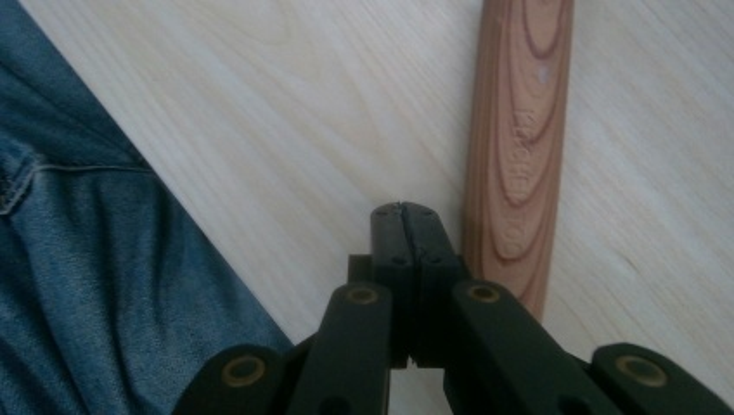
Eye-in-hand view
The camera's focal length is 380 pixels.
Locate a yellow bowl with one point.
no yellow bowl in view
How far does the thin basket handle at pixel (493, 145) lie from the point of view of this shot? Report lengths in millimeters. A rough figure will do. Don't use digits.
no thin basket handle in this image
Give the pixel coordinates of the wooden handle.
(518, 130)
